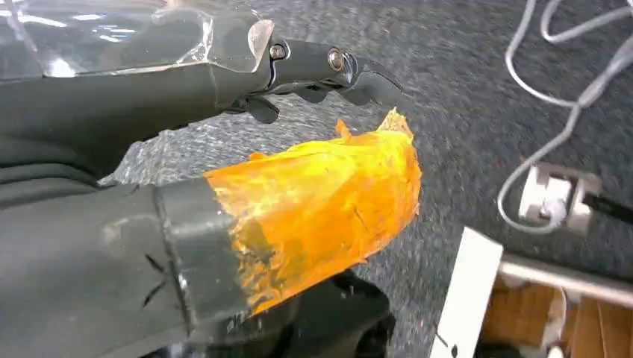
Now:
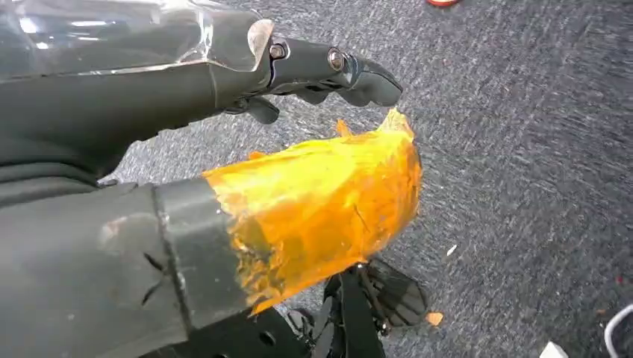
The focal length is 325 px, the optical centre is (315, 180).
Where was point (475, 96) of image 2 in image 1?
[363, 42]
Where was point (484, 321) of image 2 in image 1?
[416, 229]
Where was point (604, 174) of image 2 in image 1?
[472, 86]
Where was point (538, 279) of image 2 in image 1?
[447, 182]
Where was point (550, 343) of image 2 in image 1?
[466, 228]
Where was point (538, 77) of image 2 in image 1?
[408, 16]
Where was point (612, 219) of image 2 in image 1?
[485, 120]
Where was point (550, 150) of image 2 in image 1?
[431, 75]
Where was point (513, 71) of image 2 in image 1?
[388, 14]
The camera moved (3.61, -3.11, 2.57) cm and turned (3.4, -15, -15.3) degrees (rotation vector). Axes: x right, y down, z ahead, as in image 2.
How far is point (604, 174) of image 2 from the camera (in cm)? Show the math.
Same point in image 1: (472, 86)
Lens distortion: small
Corrected for the turn = (472, 86) rotated by (-3.4, 15, 15.3) degrees = (613, 155)
Disparity in y = 155 - 174 = -19 px
Pixels from centre = 155 - 180 = -25 px
Depth = (focal length * move down - pixels from centre * move ahead) / disparity = (325 * (-3.11) - (-25) * 2.57) / (-19) = (-1010.75 - (-64.25)) / (-19) = -946.5 / (-19) = 49.8 cm
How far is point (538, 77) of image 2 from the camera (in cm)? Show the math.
Same point in image 1: (408, 16)
Lens distortion: small
Corrected for the turn = (408, 16) rotated by (-3.4, 15, 15.3) degrees = (549, 64)
Disparity in y = 64 - 77 = -13 px
Pixels from centre = 64 - 180 = -116 px
Depth = (focal length * move down - pixels from centre * move ahead) / disparity = (325 * (-3.11) - (-116) * 2.57) / (-13) = (-1010.75 - (-298.12)) / (-13) = -712.63 / (-13) = 54.8 cm
